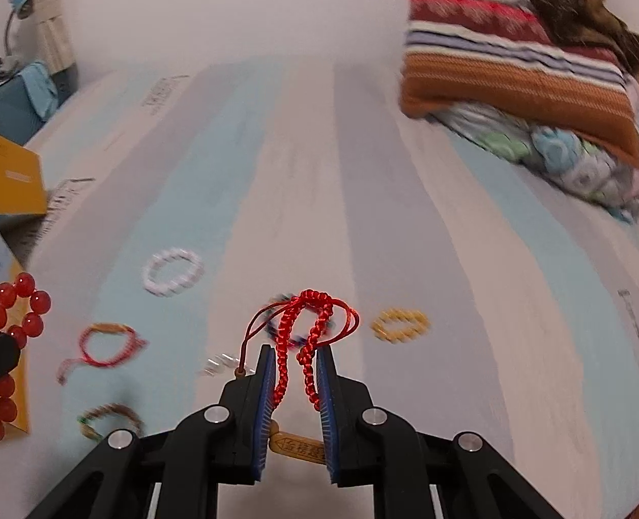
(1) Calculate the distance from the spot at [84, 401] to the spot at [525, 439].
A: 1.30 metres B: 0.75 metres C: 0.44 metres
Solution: C: 0.44 metres
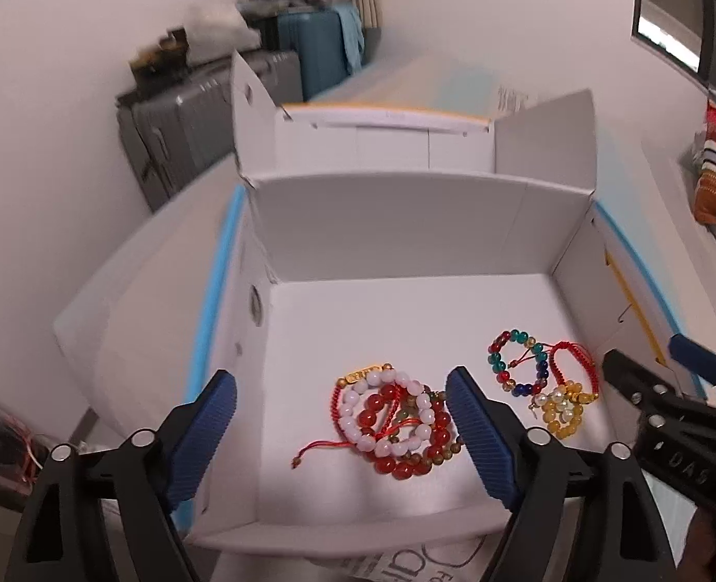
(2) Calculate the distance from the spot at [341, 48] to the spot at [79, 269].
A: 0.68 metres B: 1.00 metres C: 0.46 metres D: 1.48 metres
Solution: B: 1.00 metres
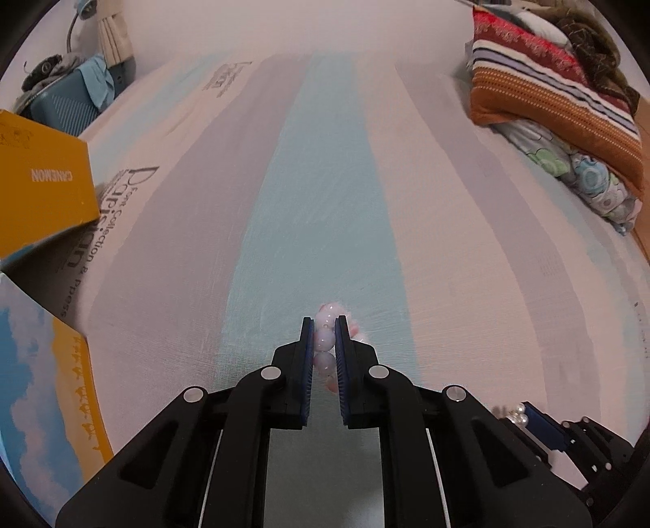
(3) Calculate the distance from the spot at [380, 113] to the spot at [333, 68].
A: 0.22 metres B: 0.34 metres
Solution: B: 0.34 metres
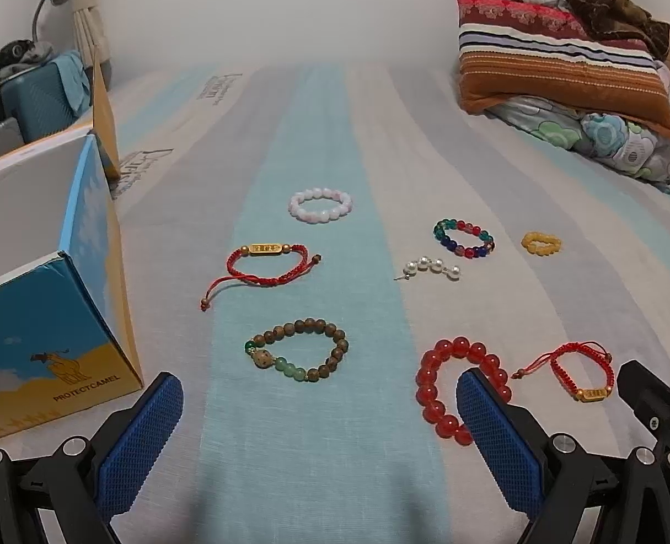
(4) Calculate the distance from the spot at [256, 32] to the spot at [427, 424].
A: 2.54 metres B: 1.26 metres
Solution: B: 1.26 metres
